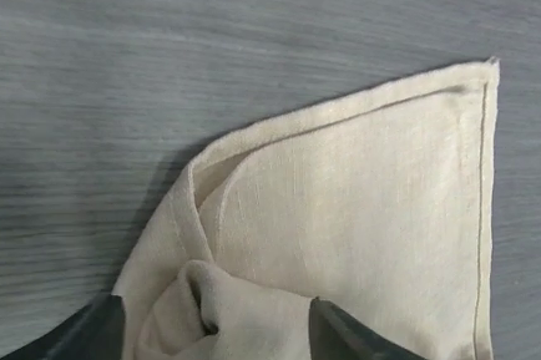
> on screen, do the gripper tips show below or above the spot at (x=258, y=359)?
above
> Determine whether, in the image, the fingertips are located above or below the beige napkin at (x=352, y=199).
below
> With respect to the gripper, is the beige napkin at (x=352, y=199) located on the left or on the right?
right
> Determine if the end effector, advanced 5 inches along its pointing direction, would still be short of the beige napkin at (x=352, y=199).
no
